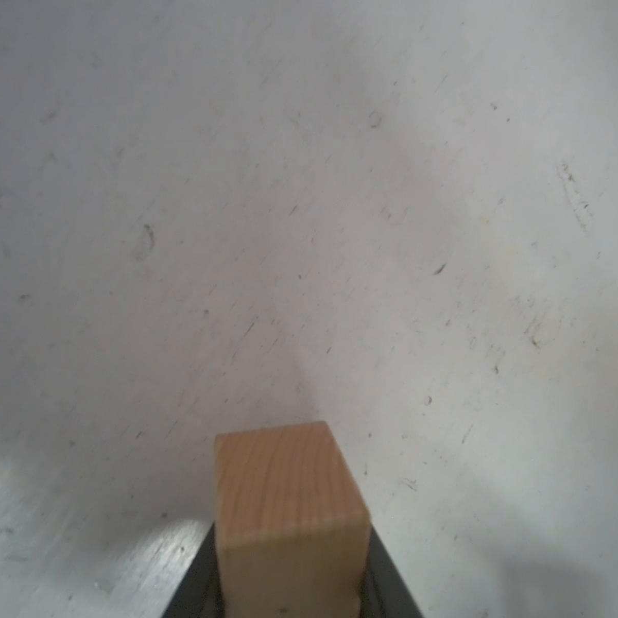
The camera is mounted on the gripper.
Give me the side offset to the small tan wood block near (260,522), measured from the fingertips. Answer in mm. Looks like 4 mm to the left.
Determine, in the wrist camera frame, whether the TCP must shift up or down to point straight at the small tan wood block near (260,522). It's up.
